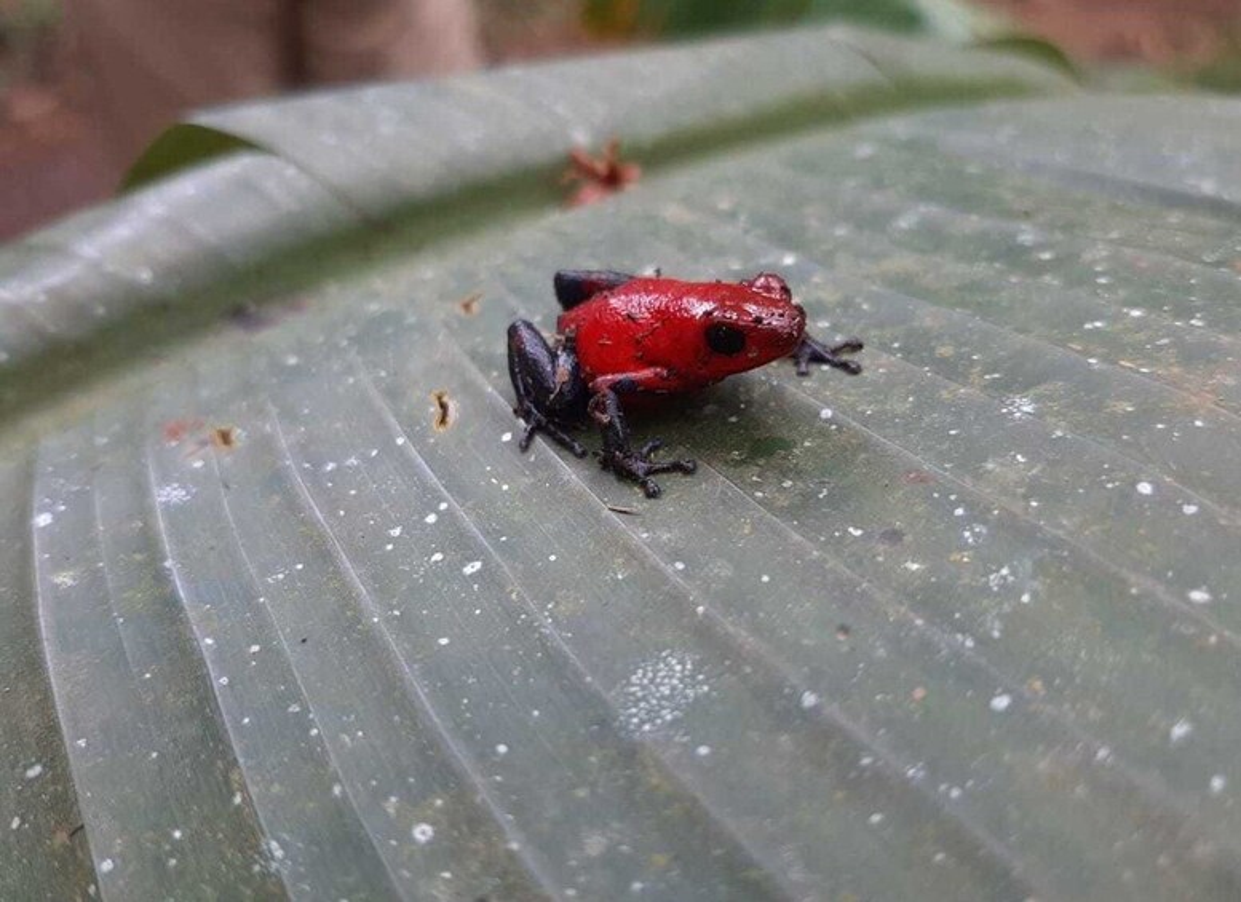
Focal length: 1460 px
The real width of the poison dart frog at x=649, y=353 is roughly 1.7 cm.
For the small debris on leaf at x=598, y=174 versus the poison dart frog at x=649, y=353, closer to the camera is the poison dart frog.
The true length of the poison dart frog at x=649, y=353, not its pixel size, is 2.9 cm.
